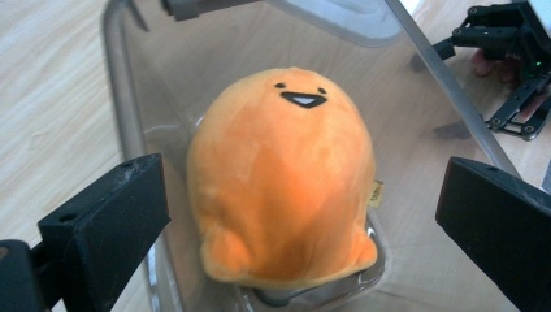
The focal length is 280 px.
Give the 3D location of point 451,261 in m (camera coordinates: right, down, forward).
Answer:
(0.149, 0.090, 0.238)

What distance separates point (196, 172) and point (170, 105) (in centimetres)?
13.7

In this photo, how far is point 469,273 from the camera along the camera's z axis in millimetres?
235

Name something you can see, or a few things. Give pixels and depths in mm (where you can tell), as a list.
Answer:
- orange plush toy [286, 176]: 144 mm
- clear plastic container [122, 111]

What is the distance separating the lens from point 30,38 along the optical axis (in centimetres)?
29.8

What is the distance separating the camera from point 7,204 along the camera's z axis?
0.773 ft

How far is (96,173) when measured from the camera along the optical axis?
24.9cm

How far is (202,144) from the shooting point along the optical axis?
0.552ft

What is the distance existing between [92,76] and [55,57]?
4.8 cm

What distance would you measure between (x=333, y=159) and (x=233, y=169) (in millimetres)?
54

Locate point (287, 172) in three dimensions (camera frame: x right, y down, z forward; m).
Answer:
(0.006, 0.008, 0.144)

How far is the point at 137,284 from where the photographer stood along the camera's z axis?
8.62 inches

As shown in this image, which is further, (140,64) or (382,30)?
(382,30)

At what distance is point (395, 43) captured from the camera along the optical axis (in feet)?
1.05

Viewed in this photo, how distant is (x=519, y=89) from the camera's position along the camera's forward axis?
236mm

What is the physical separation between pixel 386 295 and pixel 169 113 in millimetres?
251

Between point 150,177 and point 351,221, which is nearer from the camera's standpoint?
point 150,177

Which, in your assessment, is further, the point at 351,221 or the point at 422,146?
the point at 422,146
